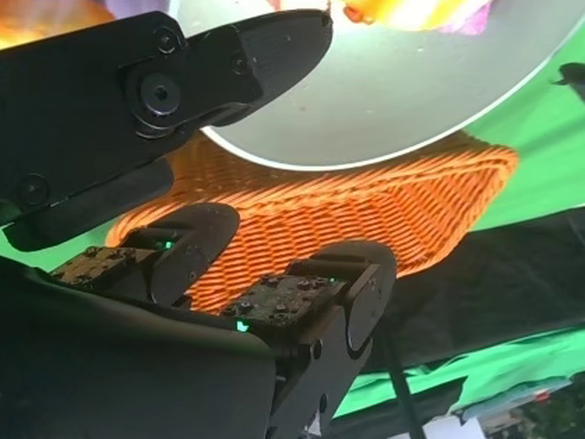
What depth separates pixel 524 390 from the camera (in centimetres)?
151.2

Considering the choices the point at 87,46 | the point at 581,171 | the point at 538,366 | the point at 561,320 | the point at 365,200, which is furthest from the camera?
the point at 538,366

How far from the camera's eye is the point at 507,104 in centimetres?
47.1

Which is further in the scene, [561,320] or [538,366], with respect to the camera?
[538,366]

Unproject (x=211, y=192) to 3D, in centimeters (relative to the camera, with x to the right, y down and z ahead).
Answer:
(-4.9, -1.6, 33.0)

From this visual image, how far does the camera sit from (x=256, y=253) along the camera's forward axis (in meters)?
0.49

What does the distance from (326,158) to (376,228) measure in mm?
221

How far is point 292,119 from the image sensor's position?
12.07 inches

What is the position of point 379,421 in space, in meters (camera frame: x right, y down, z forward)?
(0.188, 0.441, 1.178)

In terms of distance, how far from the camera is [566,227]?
1.02 meters

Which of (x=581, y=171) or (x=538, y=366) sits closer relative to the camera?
(x=581, y=171)

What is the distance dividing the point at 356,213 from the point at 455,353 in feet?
1.65

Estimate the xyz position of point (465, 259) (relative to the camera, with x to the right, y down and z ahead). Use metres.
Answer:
(0.313, 0.072, 0.985)

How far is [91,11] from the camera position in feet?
0.84

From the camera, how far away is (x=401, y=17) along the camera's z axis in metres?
0.21

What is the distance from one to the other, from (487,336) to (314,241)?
0.55m

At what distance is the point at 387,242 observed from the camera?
1.700 ft

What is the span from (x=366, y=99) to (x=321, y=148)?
50 mm

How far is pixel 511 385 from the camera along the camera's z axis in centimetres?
142.2

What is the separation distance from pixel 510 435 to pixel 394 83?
449.5 centimetres

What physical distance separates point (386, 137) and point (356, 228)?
0.19 metres

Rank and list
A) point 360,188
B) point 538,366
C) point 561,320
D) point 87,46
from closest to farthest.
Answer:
point 87,46 < point 360,188 < point 561,320 < point 538,366

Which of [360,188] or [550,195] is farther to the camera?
[550,195]
